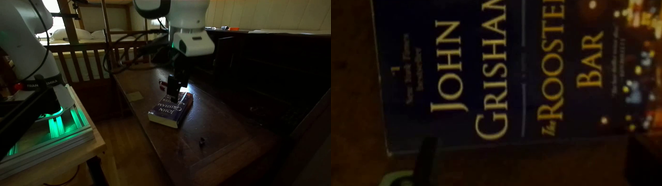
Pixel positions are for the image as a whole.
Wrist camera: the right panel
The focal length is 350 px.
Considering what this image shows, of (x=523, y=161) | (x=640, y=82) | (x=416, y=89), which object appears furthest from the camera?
(x=523, y=161)

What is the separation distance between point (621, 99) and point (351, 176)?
7.32 inches

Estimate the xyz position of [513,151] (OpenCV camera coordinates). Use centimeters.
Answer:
(1.2, 4.2, 24.8)

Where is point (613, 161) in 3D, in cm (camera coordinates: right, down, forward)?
(8.8, 5.2, 26.9)

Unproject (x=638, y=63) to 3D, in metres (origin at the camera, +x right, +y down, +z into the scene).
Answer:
(0.088, -0.018, 0.225)

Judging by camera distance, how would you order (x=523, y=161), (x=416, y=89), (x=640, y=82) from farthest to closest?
(x=523, y=161)
(x=640, y=82)
(x=416, y=89)

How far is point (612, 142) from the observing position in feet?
0.869

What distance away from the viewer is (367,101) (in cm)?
22.2

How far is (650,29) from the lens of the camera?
0.224m

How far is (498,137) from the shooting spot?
21.7 cm

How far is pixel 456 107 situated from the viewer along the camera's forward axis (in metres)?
0.208

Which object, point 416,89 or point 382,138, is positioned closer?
point 416,89

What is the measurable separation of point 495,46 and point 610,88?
0.078m

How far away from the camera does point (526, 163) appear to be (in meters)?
0.253

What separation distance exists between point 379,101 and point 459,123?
0.057 m

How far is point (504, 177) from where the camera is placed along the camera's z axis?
0.251 meters

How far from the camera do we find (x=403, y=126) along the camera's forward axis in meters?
0.207

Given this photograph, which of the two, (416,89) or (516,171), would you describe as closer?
(416,89)

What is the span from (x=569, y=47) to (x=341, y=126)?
154mm

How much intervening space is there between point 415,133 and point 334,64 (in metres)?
0.068

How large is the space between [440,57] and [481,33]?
0.089ft

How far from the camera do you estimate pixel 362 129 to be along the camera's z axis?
225 millimetres

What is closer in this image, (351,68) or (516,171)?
(351,68)
